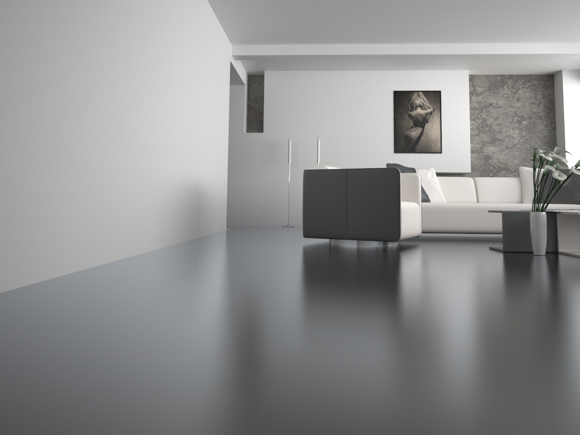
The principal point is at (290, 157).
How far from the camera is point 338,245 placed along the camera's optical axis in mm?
4263

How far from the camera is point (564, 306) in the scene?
68.9 inches

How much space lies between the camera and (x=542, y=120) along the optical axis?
8.06m

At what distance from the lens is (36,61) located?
6.92 ft

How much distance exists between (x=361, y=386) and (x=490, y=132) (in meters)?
7.83

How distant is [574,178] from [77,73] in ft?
17.3

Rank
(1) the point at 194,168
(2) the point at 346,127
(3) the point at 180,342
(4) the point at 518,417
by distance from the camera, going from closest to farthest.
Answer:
(4) the point at 518,417, (3) the point at 180,342, (1) the point at 194,168, (2) the point at 346,127

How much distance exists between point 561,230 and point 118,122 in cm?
328

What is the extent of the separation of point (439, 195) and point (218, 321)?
478cm

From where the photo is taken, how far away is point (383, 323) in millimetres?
1466

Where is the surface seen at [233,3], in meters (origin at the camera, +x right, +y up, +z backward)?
(-0.61, 1.67, -5.38)

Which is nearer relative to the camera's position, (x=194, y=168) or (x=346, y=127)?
(x=194, y=168)

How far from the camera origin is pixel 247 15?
572 cm

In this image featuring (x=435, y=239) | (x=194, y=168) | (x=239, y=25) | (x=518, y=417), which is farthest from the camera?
(x=239, y=25)

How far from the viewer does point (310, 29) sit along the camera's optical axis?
615cm

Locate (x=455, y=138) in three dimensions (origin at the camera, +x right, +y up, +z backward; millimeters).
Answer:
(2604, 301, -7839)

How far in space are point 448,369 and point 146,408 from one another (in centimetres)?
62

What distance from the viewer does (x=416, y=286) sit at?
84.8 inches

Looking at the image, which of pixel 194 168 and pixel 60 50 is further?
pixel 194 168

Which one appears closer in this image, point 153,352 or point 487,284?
point 153,352

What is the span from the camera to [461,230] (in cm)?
532

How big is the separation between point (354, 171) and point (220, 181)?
2275mm

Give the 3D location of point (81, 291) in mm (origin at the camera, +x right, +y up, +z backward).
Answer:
(-807, -518, -1933)
